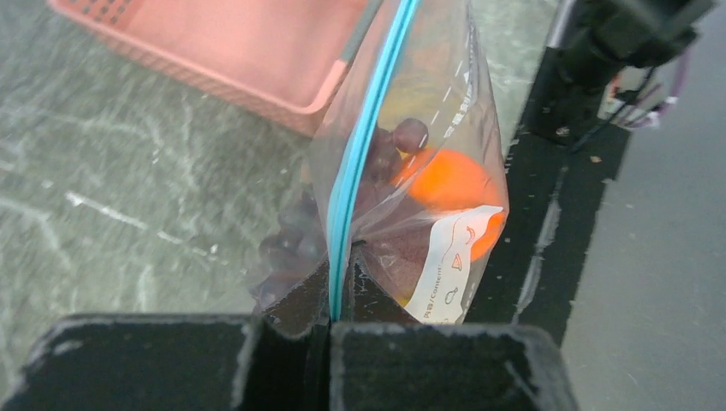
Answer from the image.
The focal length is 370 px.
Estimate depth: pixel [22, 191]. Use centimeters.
40.0

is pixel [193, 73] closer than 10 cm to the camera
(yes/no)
no

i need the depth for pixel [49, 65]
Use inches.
16.9

